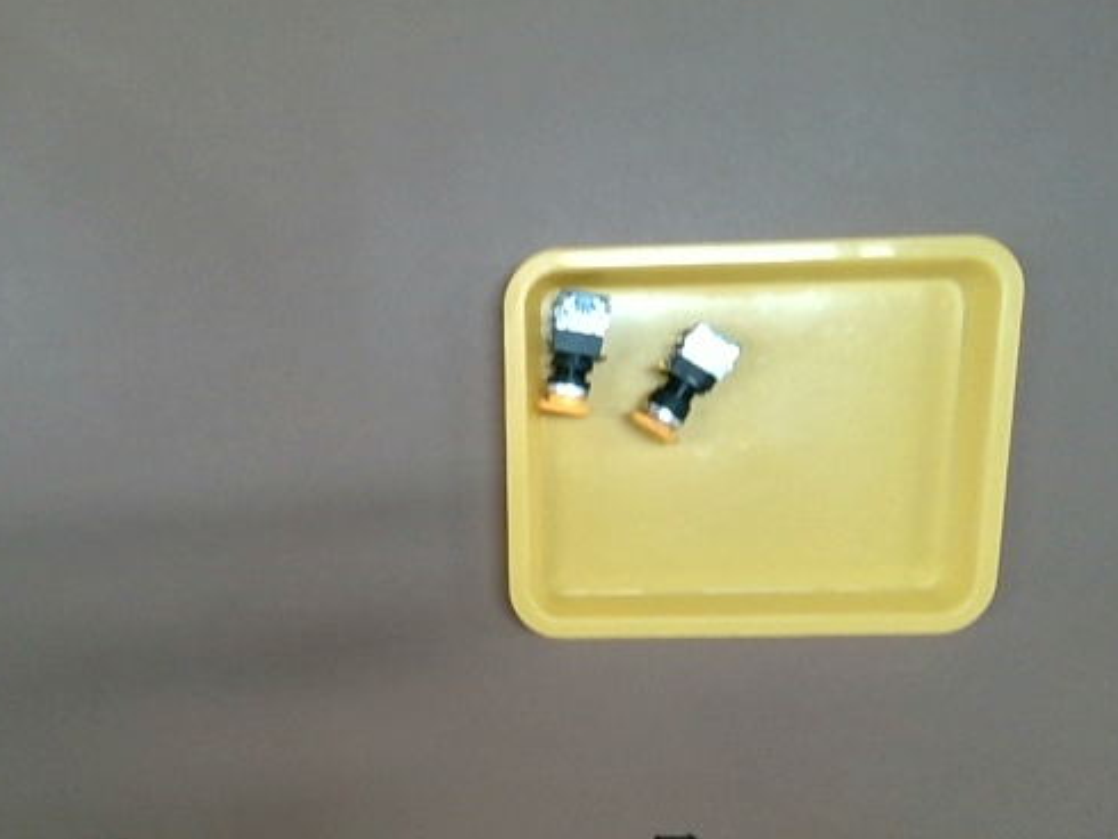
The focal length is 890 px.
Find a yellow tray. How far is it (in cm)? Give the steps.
Location: (824, 500)
Endpoints: (506, 441), (1008, 433)
Apparent span = √((1008 - 506)² + (441 - 433)²) = 502 px
Actual span ≈ 33.4 cm
Depth = focal length × actual span / apparent span = 890 × 33.4 / 502 = 59.2 cm
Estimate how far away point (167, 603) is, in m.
0.664
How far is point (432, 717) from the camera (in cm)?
67.0
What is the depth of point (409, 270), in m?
0.608
